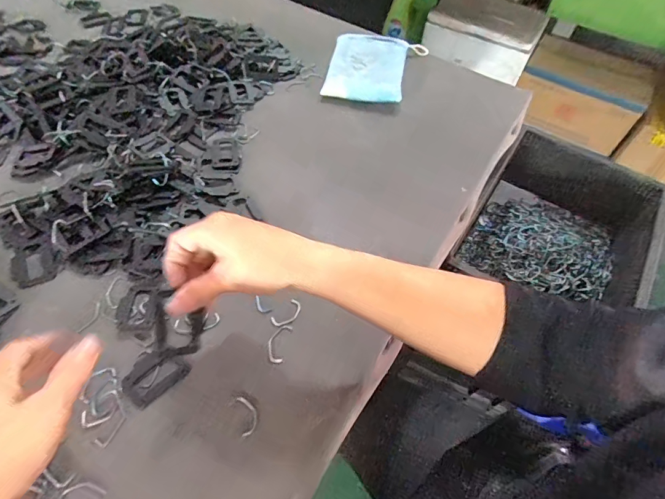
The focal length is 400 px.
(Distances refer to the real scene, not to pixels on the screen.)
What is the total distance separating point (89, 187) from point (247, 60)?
1.037 ft

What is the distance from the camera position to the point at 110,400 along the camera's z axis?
13.72 inches

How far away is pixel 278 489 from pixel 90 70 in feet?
2.047

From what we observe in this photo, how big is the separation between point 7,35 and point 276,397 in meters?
0.727

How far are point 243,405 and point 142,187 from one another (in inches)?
11.34

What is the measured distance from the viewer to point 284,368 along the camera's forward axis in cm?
37.4

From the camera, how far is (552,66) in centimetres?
157.7

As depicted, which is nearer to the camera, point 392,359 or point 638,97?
point 392,359

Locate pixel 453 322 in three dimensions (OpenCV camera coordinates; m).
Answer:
(0.091, 0.054, 0.300)

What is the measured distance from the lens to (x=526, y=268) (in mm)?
622

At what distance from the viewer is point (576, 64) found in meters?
1.594

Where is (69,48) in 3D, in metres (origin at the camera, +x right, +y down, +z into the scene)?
(-0.422, -0.322, 0.645)

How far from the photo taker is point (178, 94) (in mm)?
572

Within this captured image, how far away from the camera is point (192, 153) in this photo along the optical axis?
0.531 metres

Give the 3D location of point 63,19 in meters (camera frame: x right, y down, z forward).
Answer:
(-0.467, -0.400, 0.699)

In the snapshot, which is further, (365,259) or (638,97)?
(638,97)

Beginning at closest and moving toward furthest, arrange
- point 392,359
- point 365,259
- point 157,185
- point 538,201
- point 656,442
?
point 656,442
point 365,259
point 392,359
point 157,185
point 538,201

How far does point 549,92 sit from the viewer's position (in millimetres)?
1471

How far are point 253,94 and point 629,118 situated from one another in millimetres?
1566

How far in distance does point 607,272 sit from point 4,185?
0.849 metres

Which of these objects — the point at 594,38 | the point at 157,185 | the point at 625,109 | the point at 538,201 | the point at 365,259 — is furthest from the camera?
the point at 594,38

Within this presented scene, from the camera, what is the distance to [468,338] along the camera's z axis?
298 mm

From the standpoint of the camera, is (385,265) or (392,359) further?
(392,359)
